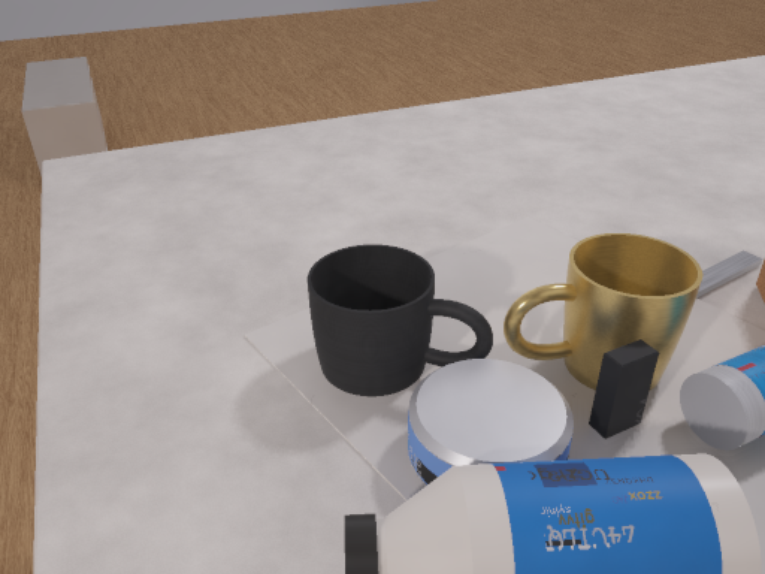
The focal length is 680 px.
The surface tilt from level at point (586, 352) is 83 degrees.
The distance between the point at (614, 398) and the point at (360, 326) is 141 mm.
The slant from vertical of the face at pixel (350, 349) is 2 degrees.
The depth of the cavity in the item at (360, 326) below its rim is 57 mm.
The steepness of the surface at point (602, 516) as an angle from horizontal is 22 degrees.
